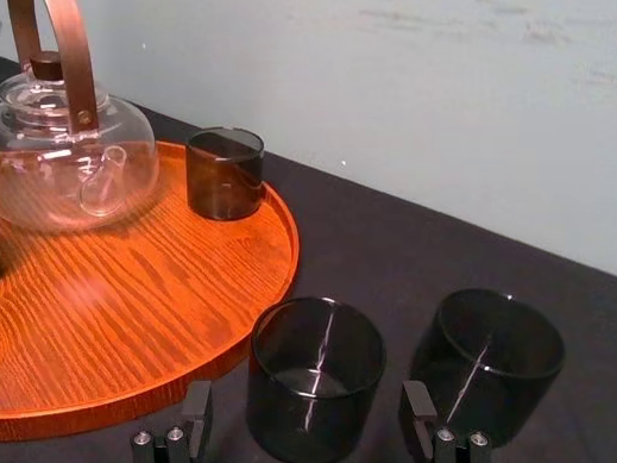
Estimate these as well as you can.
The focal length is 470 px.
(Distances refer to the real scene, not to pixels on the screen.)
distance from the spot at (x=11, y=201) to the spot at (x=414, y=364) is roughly 30.2 cm
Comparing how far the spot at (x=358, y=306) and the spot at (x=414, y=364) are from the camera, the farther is the spot at (x=358, y=306).
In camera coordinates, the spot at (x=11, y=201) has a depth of 33.2 cm.
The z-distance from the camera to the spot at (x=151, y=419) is 23.7 cm.
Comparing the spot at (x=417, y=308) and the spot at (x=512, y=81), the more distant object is the spot at (x=512, y=81).
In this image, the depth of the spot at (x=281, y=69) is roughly 50.7 cm.
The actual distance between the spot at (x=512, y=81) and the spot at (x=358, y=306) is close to 23.3 cm.
